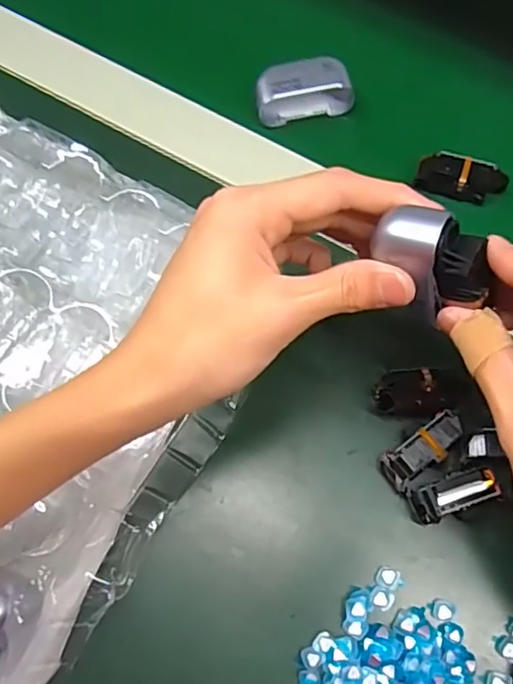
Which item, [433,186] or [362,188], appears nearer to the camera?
[362,188]

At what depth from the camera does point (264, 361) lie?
0.795ft

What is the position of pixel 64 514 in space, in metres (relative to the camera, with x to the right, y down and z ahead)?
(-0.101, 0.093, 0.310)

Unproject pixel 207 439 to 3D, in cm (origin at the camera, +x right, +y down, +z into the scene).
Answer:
(-2.6, 5.4, 31.8)

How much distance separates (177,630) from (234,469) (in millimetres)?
89

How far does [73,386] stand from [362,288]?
0.124 m

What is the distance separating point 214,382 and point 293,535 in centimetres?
11.9

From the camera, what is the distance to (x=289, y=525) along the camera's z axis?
309 millimetres

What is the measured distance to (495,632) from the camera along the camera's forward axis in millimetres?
278

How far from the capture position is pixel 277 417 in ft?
1.112

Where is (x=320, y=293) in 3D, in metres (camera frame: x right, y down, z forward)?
(0.026, -0.019, 0.240)

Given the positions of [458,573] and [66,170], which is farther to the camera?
[66,170]

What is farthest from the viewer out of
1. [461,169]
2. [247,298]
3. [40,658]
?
[461,169]

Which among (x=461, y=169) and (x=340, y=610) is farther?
(x=461, y=169)

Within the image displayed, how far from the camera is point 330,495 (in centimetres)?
31.4

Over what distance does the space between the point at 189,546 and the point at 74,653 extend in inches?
3.06

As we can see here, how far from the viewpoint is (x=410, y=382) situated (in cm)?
30.8

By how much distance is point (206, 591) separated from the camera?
29.7 centimetres

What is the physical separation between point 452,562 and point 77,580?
0.646 feet

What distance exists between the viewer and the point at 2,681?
279 mm

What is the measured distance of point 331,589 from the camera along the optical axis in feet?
0.953

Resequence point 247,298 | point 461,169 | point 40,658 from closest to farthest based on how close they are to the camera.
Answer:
point 247,298 → point 40,658 → point 461,169

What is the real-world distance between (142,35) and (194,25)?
0.061 meters
